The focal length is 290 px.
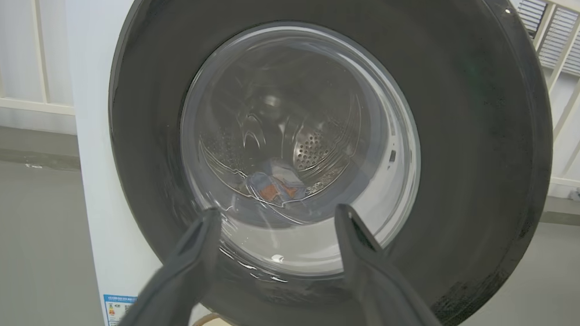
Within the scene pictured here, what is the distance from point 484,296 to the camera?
0.260 meters

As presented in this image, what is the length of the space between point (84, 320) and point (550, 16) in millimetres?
1786

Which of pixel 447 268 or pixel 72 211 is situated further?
pixel 72 211

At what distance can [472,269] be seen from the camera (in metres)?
0.255

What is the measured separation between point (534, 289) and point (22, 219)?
5.156 feet

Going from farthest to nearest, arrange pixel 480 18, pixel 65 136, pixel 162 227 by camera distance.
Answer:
pixel 65 136, pixel 162 227, pixel 480 18

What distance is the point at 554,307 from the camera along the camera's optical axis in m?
0.814

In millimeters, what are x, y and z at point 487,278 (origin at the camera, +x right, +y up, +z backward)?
(176, -104, -252)

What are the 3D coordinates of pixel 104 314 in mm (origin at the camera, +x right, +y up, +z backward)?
(-349, -286, -515)

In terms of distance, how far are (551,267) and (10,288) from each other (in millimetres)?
1635

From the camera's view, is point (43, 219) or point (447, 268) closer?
point (447, 268)

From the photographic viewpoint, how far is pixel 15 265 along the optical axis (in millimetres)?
654

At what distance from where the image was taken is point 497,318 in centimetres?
75.3

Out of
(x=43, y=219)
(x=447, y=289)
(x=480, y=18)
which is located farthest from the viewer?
(x=43, y=219)

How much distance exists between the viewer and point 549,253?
3.558 feet

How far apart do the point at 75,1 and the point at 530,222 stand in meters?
0.508

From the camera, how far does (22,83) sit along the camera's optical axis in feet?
3.156

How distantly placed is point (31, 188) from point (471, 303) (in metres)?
1.218

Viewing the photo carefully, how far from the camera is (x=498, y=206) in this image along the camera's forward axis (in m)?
0.232

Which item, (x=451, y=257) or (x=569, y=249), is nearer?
(x=451, y=257)

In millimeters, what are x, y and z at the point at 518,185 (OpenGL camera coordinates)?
(177, -18, -219)

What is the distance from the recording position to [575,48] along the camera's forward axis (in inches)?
44.34

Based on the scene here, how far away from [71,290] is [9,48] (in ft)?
2.863
